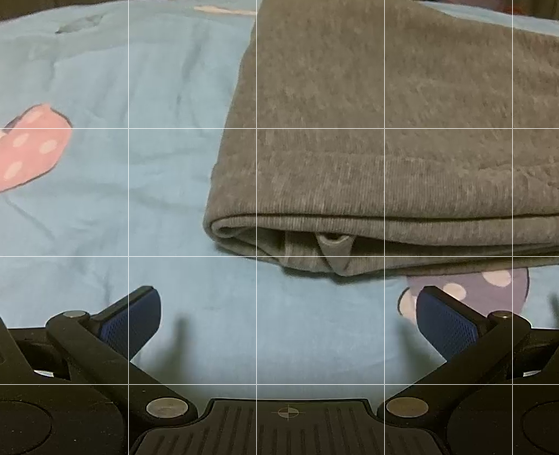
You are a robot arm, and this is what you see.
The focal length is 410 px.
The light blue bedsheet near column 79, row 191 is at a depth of 23.7 centimeters.
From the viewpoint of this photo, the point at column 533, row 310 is 19.4 centimeters away.
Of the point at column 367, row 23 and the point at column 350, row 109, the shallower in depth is the point at column 350, row 109.
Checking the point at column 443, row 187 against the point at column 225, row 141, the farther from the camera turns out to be the point at column 225, row 141.
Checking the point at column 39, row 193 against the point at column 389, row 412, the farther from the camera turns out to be the point at column 39, row 193.
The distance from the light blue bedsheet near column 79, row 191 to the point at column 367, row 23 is 21.5 centimeters.
